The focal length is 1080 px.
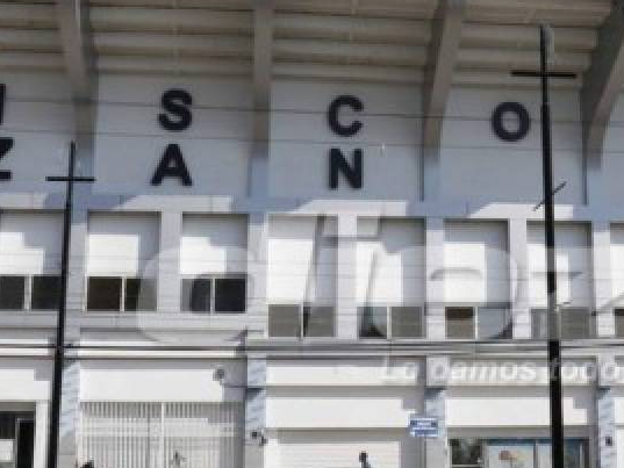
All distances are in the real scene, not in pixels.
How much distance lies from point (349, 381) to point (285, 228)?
4.99m

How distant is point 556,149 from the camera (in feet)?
111

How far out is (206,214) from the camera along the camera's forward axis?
1285 inches

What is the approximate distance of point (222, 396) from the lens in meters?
31.7

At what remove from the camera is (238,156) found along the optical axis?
33139 millimetres

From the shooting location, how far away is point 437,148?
1302 inches

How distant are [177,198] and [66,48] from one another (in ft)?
17.3

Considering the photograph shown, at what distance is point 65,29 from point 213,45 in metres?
4.29

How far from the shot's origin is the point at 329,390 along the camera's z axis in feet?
104

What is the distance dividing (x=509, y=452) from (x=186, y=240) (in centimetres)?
1151

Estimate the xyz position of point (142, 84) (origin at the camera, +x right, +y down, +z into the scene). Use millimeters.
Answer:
(-5119, -4567, 33371)

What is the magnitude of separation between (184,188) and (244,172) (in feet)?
6.10

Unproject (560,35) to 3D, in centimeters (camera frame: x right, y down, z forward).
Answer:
(764, -612, 3260)

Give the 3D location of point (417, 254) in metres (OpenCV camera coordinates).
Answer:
(3.21, 0.63, 32.67)

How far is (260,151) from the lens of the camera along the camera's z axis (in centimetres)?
3288

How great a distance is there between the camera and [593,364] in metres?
32.1

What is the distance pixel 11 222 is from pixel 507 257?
14.8 m

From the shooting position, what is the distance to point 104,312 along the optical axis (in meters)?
31.8
